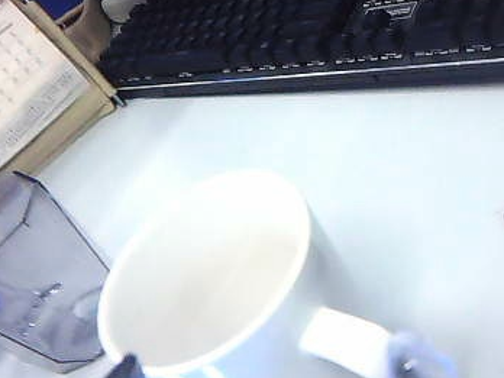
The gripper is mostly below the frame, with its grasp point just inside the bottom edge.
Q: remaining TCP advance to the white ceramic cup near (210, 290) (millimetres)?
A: about 127 mm
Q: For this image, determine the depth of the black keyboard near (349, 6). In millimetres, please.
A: about 486 mm
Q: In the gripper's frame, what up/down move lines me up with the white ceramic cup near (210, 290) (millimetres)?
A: down by 124 mm
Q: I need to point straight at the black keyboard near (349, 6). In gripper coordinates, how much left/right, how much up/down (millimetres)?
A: right by 18 mm / down by 110 mm
